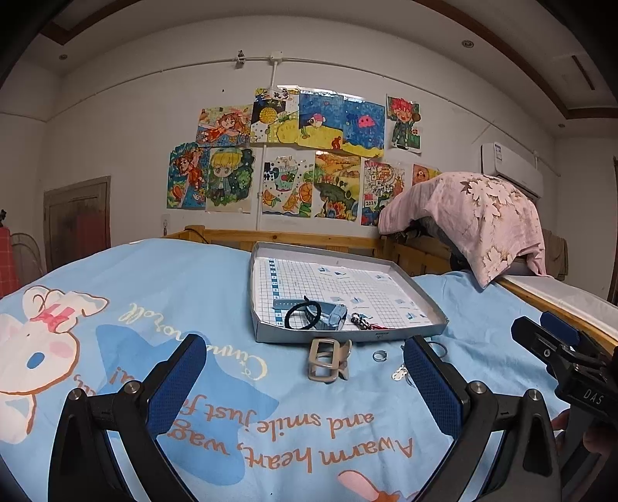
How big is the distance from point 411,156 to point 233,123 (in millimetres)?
1032

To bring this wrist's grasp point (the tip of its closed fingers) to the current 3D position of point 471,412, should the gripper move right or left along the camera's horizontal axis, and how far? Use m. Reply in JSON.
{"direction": "right", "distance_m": 0.052}

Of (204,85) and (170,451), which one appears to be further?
(204,85)

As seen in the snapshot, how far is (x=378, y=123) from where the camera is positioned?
1.135 meters

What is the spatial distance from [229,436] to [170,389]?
0.430ft

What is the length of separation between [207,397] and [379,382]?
0.198 metres

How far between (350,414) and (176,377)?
0.192 meters

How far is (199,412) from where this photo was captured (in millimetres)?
168

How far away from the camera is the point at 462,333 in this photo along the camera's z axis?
1.177 feet

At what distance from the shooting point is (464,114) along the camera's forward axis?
3.724ft

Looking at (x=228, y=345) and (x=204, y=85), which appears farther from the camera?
(x=204, y=85)

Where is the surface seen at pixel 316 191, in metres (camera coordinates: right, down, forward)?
(0.057, -0.408, 1.213)

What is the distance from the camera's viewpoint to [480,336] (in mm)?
330

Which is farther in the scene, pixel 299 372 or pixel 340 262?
pixel 340 262

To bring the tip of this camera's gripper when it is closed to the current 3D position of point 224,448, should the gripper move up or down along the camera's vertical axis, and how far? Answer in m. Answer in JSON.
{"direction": "down", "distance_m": 0.107}

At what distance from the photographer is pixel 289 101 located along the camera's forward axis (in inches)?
41.87

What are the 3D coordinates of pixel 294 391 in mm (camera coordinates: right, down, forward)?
(-12, 136, 239)

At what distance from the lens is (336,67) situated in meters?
1.018

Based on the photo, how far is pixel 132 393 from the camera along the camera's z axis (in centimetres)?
5.5

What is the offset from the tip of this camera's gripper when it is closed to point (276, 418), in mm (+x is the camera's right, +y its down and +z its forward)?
(-28, 109, 65)

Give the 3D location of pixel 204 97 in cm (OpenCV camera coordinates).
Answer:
(-56.9, -97.0, 100.0)

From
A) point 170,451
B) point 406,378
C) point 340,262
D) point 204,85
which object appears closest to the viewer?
point 170,451

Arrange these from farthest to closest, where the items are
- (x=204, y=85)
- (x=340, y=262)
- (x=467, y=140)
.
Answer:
(x=467, y=140), (x=204, y=85), (x=340, y=262)

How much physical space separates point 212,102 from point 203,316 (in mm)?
1286

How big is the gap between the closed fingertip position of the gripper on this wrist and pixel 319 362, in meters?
0.151

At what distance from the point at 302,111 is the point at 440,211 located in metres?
0.899

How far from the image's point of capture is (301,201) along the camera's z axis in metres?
1.221
